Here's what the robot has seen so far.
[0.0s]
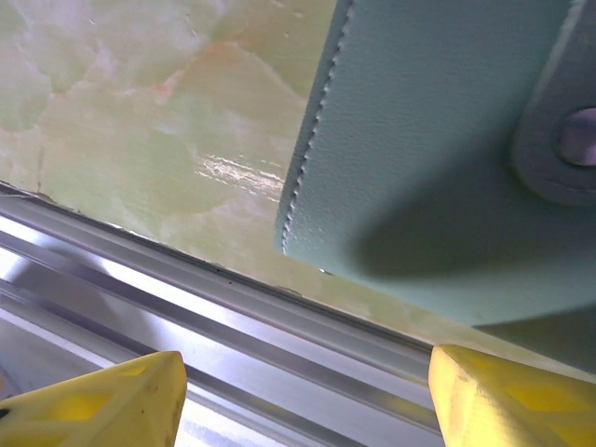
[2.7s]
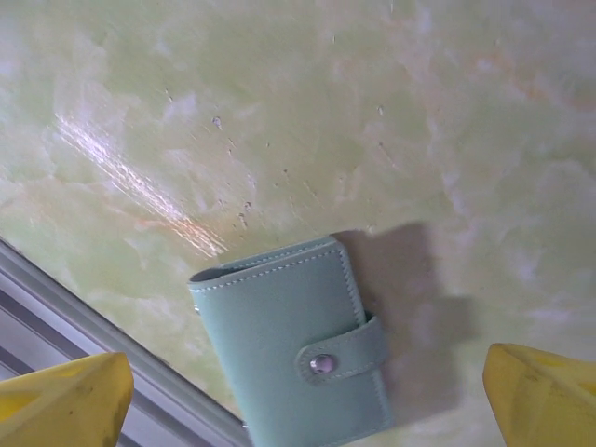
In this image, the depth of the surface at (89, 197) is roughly 17.5 cm.
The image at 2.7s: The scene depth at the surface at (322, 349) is 16.5 cm.
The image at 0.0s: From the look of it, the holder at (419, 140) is 7.4 cm from the camera.
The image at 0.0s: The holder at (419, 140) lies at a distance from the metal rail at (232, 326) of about 10.2 cm.
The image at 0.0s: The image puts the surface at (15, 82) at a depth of 13.2 cm.
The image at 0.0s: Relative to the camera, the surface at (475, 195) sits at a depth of 7.4 cm.
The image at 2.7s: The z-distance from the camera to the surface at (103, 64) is 16.0 cm.
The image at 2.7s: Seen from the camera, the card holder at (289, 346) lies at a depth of 16.6 cm.
